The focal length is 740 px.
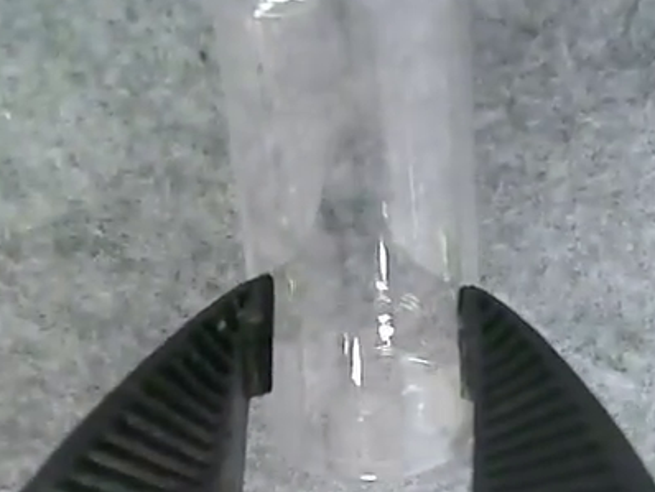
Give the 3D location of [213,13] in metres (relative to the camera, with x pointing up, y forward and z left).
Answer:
(0.041, 0.130, 0.020)

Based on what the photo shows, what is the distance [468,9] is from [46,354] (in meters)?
0.105

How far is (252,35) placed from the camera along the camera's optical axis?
12.2 cm

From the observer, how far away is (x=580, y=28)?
0.431ft

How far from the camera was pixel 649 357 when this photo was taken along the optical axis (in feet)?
0.510

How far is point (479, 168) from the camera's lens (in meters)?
0.141

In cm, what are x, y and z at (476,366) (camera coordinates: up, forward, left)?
(-1.8, 11.2, -2.3)

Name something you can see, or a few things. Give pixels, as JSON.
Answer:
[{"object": "clear bottle", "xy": [341, 92]}]

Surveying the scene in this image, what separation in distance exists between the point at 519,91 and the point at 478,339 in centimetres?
4.9

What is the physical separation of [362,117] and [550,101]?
3.9 centimetres

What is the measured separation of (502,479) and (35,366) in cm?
10.1

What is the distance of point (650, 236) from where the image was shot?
5.74 inches

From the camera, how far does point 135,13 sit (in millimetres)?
131

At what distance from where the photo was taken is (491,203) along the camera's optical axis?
143mm

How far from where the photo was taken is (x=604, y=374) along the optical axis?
15.7cm
